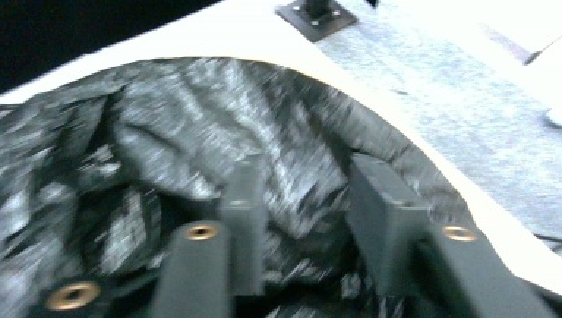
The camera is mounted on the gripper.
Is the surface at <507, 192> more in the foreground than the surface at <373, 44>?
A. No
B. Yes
B.
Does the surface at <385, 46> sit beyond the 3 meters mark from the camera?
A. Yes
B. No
B.
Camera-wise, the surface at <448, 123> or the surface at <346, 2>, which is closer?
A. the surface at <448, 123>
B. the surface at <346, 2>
A.
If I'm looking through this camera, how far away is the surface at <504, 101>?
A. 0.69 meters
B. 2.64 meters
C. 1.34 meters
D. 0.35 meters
C.
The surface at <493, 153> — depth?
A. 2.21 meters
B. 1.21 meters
B.
